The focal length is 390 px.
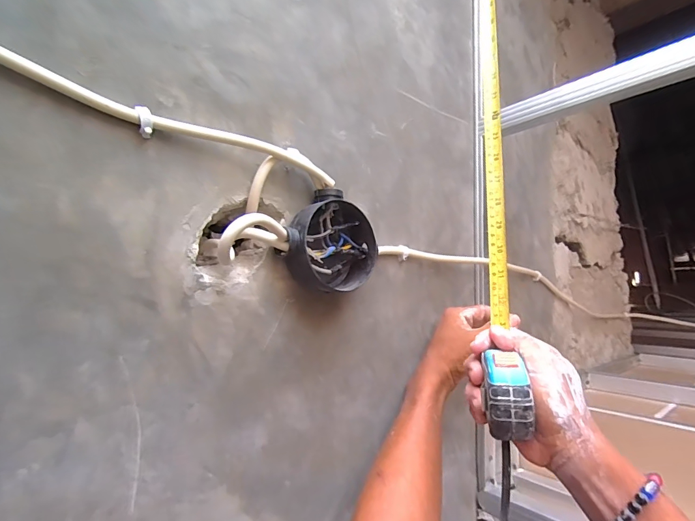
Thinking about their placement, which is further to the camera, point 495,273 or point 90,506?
point 495,273

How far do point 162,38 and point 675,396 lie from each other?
3.001ft

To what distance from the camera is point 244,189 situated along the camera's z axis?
0.33 metres

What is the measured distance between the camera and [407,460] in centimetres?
33.1

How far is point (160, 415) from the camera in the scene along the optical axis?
276 millimetres

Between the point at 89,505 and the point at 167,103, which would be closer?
the point at 89,505

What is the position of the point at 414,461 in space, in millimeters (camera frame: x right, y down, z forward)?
(57, 172, 331)

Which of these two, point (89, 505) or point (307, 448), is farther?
point (307, 448)

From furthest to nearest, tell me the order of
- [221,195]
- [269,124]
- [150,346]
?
[269,124] > [221,195] > [150,346]

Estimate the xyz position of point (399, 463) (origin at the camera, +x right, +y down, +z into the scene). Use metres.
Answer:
(0.045, 0.173, 0.329)

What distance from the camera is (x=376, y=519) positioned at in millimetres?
287

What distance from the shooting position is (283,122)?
14.08 inches

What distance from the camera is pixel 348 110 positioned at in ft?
1.35

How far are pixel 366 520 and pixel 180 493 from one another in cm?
13.9

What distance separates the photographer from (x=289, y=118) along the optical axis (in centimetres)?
36.2

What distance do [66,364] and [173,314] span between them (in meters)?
0.07

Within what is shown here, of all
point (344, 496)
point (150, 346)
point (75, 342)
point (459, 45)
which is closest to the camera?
point (75, 342)

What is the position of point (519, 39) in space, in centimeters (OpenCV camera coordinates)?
(29.4, -37.9, 66.3)

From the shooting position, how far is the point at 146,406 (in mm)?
271

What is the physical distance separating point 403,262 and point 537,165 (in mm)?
402

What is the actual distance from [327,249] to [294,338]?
0.286 ft

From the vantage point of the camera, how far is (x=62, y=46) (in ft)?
0.81

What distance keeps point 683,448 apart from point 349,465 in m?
0.40
